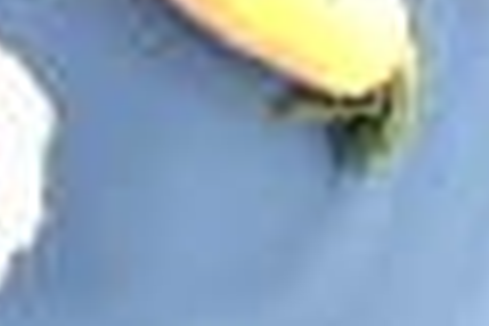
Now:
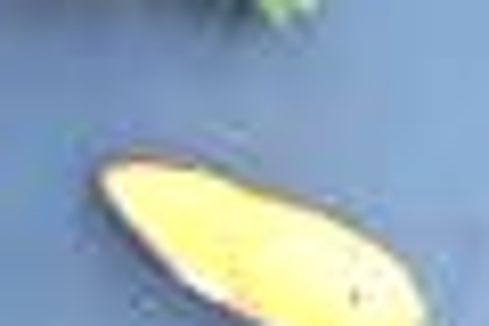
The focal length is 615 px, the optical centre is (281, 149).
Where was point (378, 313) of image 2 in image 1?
[360, 25]
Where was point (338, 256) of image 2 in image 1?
out of view
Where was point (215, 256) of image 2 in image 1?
out of view
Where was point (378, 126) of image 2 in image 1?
out of view
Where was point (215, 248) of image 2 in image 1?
out of view
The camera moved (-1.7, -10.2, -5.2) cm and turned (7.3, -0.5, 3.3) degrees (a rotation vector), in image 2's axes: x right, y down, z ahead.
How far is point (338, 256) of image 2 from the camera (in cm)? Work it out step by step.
Match in image 1: out of view, so can't triangulate
Estimated depth ≈ 28.1 cm
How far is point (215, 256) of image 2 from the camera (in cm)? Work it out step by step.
Match in image 1: out of view, so can't triangulate
Estimated depth ≈ 26.4 cm
